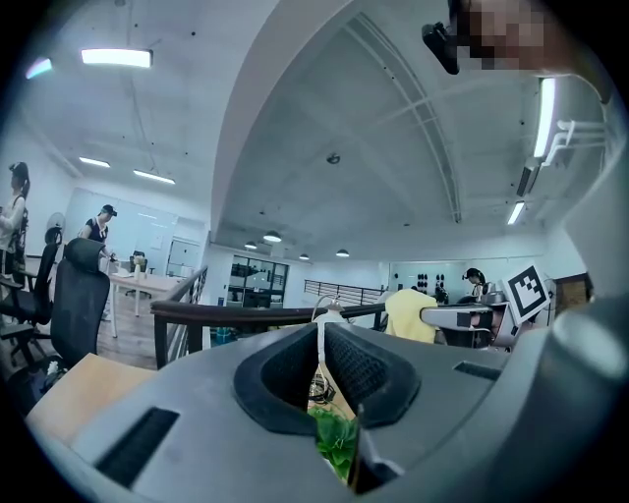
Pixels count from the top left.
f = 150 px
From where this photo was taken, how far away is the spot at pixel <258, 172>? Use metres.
3.31 m
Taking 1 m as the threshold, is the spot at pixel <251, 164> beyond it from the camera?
yes
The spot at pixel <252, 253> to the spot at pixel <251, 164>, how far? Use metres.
4.74 m
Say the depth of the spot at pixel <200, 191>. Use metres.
3.78 m
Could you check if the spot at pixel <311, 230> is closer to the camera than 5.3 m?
no
